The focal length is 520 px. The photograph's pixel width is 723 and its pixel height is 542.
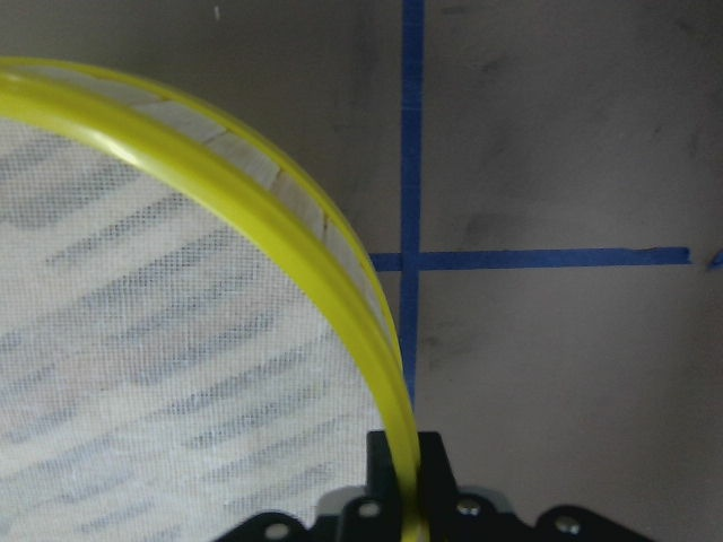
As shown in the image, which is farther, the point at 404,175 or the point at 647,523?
the point at 647,523

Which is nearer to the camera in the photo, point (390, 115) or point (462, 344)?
point (390, 115)

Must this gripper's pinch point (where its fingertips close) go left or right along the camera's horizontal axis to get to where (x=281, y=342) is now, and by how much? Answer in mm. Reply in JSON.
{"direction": "left", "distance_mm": 36}

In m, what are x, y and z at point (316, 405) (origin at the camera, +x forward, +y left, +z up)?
(0.159, 0.016, -0.042)

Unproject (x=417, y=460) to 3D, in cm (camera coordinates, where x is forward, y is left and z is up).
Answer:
(13.5, -1.3, -5.0)

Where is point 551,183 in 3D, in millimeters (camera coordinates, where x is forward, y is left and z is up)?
(266, -93, 43)

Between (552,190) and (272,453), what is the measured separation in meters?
0.188

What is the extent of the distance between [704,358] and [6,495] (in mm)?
346

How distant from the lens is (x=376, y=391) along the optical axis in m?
0.121

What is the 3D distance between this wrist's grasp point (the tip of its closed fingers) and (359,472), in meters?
0.016

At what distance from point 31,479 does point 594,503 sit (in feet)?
1.036

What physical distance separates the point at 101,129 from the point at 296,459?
0.116 m

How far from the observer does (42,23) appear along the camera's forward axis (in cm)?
22.7

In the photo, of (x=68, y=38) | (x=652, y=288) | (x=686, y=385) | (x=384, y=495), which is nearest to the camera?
(x=384, y=495)

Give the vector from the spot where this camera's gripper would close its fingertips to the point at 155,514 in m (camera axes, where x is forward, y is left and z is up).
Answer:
(0.020, 0.084, -0.025)

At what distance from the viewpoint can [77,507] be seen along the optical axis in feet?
0.580

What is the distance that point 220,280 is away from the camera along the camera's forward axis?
14.6 cm

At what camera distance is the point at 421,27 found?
238 millimetres

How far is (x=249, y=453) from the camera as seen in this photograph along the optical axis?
17.0 cm

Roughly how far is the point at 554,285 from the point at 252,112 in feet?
0.591

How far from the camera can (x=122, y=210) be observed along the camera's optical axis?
5.44 inches

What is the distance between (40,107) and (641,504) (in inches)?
15.21

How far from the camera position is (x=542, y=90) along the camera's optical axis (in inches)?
9.88

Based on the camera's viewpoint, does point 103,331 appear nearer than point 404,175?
Yes

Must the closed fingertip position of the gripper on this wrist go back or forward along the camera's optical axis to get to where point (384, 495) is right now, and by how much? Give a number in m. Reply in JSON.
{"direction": "back", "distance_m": 0.039}

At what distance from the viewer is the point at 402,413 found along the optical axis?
125 mm

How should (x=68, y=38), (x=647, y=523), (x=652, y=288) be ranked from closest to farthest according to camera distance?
1. (x=68, y=38)
2. (x=652, y=288)
3. (x=647, y=523)
